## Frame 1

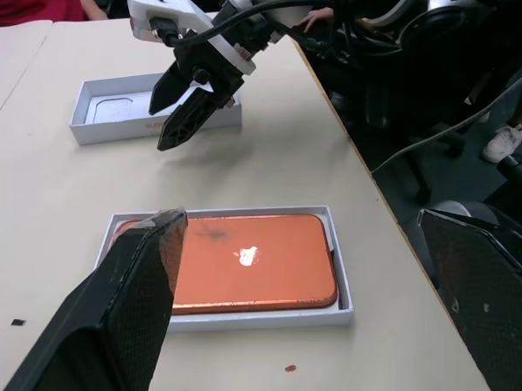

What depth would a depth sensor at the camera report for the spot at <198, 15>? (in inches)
11.2
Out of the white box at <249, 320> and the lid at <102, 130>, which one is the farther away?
lid
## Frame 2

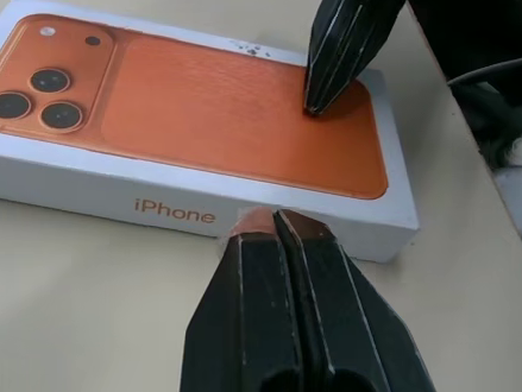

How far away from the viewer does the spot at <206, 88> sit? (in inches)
7.6
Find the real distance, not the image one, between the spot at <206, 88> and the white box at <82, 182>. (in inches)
2.6
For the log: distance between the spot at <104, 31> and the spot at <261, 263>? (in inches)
6.4
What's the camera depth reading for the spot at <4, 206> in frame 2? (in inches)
6.8
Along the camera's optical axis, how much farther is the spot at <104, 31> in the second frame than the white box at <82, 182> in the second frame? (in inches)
1.5
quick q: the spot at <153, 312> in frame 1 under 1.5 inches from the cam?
no
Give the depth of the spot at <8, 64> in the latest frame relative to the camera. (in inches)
6.8
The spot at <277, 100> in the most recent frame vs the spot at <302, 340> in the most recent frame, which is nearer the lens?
spot at <302, 340> in the most recent frame
